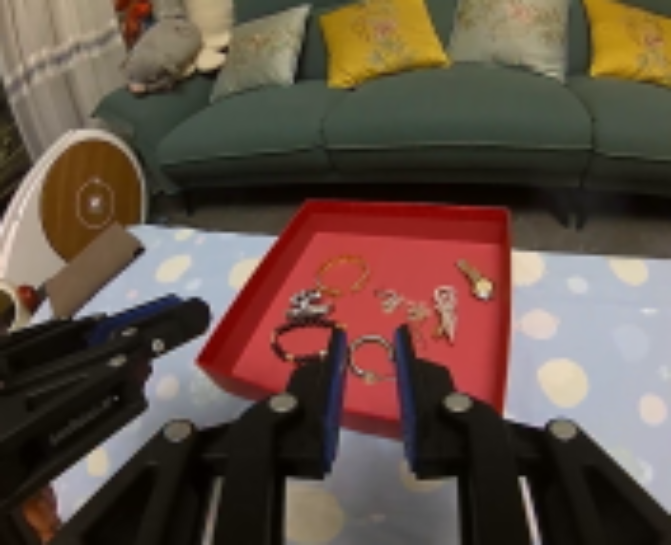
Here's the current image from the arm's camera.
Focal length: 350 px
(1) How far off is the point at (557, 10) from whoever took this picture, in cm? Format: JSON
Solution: {"value_cm": 72.4}
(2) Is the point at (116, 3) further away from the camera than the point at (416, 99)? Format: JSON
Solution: {"value": true}
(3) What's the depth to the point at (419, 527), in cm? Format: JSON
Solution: {"value_cm": 18.4}
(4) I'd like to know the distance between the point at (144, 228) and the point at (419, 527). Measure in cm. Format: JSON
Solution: {"value_cm": 63.3}
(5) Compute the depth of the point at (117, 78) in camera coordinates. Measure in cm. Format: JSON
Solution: {"value_cm": 118.4}
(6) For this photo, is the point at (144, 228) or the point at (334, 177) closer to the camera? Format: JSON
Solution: {"value": "point at (144, 228)"}
